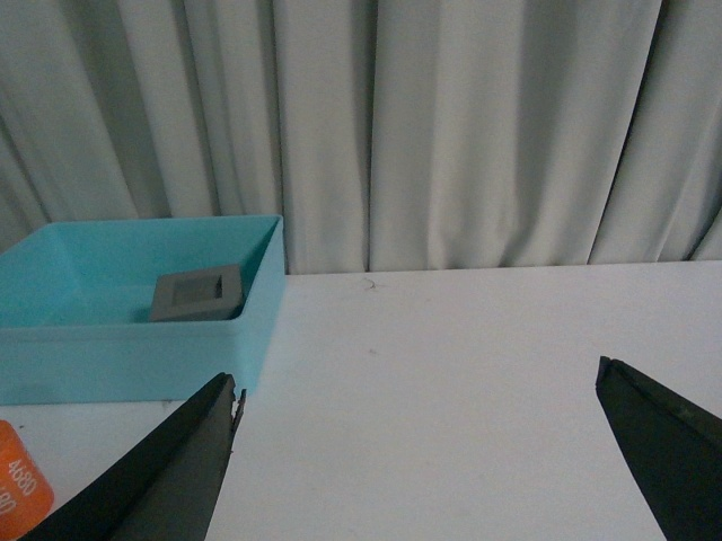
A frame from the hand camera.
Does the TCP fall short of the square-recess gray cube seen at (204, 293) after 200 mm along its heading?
yes
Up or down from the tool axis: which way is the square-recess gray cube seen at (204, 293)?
down
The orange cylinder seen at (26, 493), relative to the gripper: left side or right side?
left
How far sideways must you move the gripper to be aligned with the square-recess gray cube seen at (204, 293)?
left 176 mm
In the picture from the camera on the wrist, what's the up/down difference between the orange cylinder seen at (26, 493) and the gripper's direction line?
down 235 mm
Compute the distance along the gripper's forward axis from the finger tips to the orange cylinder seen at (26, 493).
~128 mm
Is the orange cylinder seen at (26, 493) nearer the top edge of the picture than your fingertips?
no
